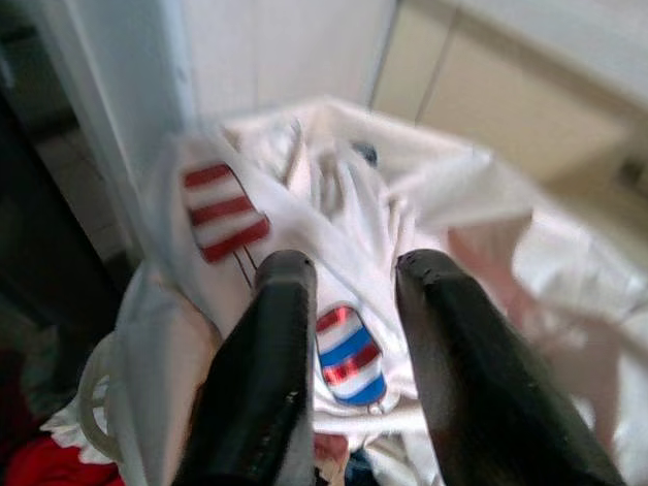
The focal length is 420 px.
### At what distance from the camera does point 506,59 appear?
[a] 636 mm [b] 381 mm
b

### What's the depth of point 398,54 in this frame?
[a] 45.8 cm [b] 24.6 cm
a

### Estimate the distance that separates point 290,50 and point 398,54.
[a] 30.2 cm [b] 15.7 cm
b

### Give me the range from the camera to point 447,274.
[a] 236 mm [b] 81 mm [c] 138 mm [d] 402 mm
b

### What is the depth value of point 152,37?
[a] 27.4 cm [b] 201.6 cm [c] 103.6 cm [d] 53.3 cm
a

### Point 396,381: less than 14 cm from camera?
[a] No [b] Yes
a

